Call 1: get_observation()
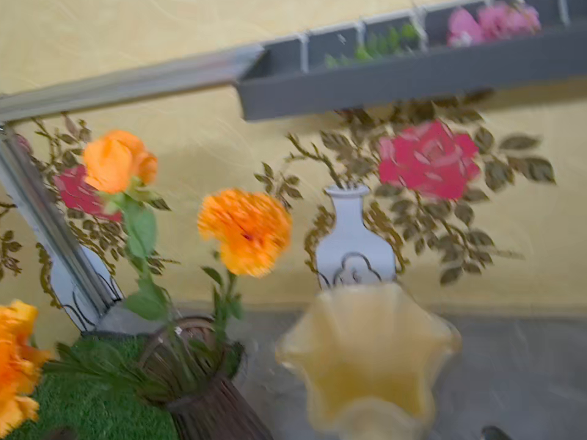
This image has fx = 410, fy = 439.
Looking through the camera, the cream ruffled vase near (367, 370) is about 0.41 m away.
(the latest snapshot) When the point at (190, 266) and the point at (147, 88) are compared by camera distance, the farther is the point at (190, 266).
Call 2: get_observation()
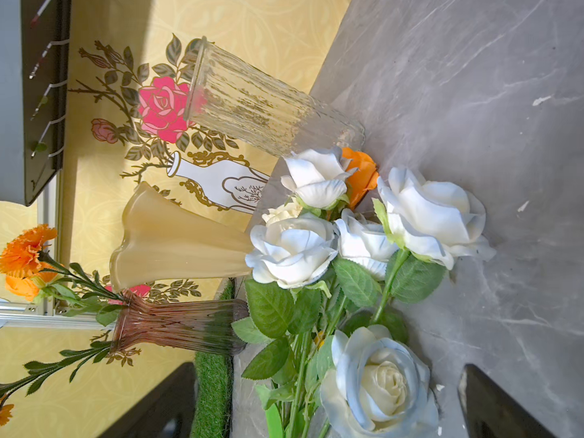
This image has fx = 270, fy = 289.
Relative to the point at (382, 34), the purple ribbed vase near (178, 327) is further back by 0.15 m.
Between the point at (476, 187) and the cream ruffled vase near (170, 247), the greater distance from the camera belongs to the cream ruffled vase near (170, 247).
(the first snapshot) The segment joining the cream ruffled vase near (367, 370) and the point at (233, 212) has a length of 0.20 m.
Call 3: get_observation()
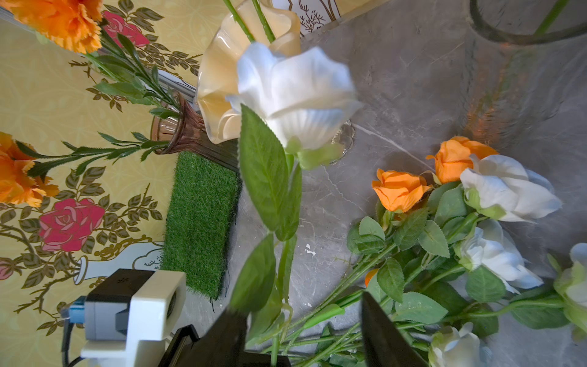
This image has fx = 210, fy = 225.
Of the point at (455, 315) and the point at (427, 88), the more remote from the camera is the point at (427, 88).
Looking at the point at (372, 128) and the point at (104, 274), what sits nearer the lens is the point at (372, 128).
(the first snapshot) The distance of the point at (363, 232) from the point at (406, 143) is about 0.14 m.
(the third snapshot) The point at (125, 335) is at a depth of 0.13 m.
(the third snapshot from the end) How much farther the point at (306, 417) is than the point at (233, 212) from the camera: 0.25 m.
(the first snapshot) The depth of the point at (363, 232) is 0.61 m.
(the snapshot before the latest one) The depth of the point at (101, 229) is 0.73 m.
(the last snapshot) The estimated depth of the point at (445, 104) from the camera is 0.30 m.
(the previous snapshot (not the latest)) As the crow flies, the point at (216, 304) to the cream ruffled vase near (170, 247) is 0.20 m.
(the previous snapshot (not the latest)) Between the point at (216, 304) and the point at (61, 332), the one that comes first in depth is the point at (216, 304).
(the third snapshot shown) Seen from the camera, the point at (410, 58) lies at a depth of 0.34 m.
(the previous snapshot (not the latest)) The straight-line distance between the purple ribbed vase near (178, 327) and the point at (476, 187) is 0.51 m.
